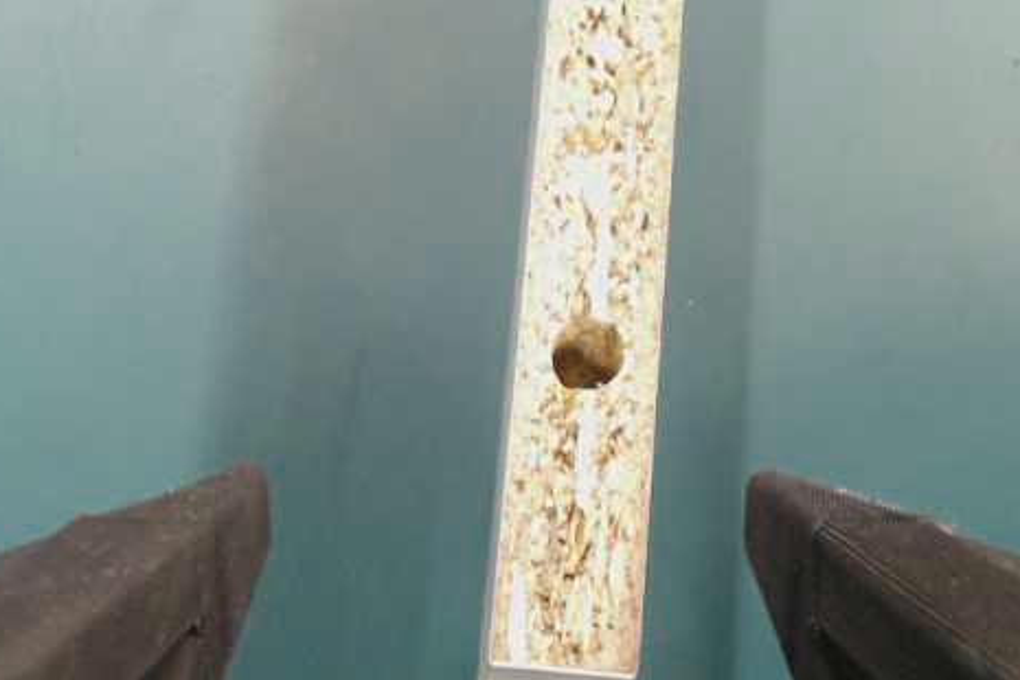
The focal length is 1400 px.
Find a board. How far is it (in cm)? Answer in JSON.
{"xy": [595, 301], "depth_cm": 14.8}
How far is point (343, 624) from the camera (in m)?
0.189
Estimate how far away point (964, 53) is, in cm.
21.5
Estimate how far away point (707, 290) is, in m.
0.204
